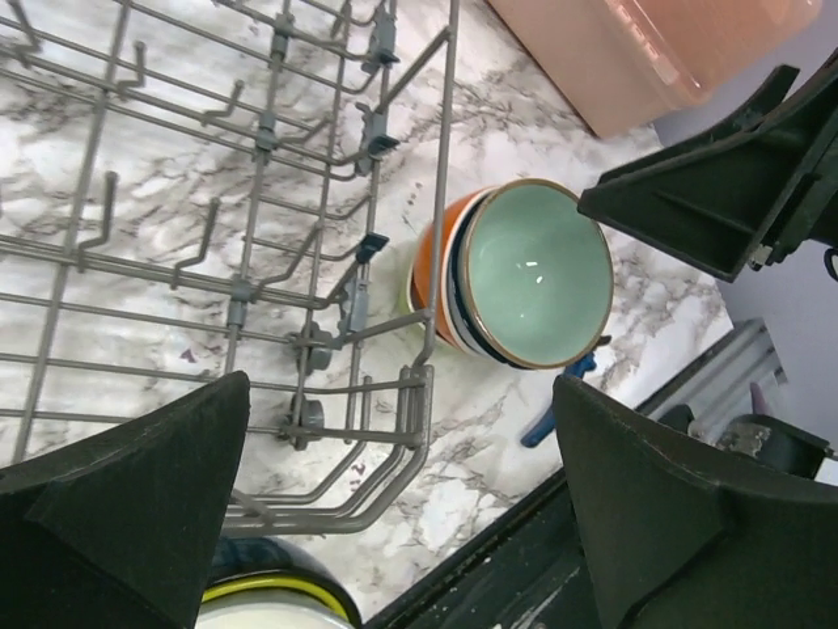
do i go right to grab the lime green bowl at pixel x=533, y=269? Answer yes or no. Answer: Yes
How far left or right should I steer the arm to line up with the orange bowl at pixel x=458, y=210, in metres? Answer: 0.029 to the right
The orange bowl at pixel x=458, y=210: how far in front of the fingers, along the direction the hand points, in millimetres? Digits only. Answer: 178
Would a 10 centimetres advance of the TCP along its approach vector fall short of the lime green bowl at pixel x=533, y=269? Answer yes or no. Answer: Yes
